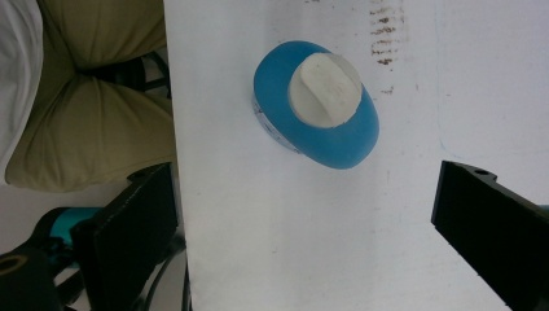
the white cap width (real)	31 millimeters
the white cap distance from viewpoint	116 millimeters
